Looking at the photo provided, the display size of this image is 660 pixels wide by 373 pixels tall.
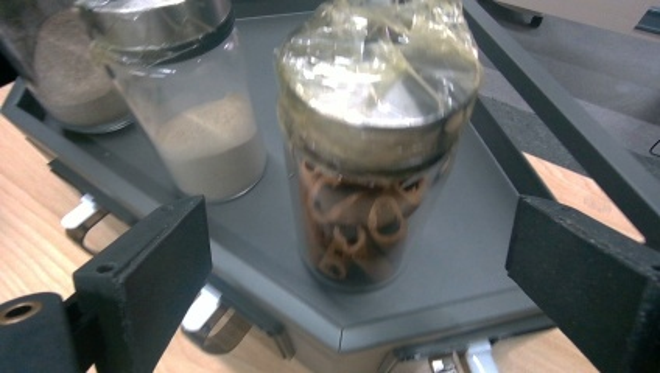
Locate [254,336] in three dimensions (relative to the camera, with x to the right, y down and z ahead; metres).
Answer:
(-0.052, 0.105, 0.235)

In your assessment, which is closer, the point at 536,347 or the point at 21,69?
the point at 21,69

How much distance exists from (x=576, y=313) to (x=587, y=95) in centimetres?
178.8

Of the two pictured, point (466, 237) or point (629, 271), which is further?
point (466, 237)

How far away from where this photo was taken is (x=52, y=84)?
0.187 meters

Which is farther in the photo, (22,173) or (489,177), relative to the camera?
(22,173)

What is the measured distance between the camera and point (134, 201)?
0.536 feet

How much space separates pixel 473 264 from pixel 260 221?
0.113 m

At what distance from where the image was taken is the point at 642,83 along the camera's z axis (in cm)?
150.3

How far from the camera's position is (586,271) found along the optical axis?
0.228 feet

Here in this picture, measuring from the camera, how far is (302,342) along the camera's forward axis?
0.141 metres

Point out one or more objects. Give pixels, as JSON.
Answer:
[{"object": "brown jar", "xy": [374, 156]}]

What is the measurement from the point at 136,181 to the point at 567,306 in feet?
0.678

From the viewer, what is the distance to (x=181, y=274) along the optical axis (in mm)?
78

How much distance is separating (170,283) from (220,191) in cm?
10.8

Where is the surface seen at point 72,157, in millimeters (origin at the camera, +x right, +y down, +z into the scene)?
(-140, -16, 183)

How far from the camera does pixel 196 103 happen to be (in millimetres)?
140

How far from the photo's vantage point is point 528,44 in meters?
1.699
